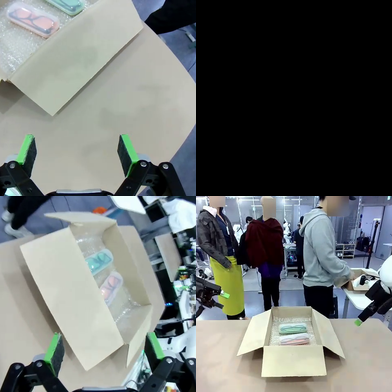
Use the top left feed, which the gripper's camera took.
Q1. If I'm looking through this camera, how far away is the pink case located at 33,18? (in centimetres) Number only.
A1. 34

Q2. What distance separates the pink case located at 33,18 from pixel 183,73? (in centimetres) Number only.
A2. 47

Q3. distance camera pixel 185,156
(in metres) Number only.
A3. 1.34

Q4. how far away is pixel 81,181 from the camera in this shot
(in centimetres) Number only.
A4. 34

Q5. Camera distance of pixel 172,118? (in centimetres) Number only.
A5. 39

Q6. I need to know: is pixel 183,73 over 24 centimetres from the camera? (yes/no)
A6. yes

